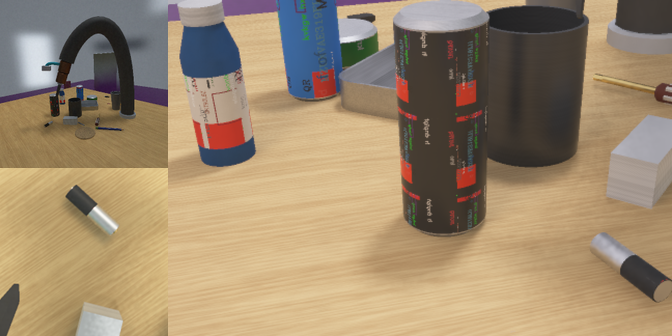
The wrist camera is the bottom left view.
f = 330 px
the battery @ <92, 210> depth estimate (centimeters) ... 27
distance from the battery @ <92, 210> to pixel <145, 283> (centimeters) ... 8
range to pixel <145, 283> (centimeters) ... 28
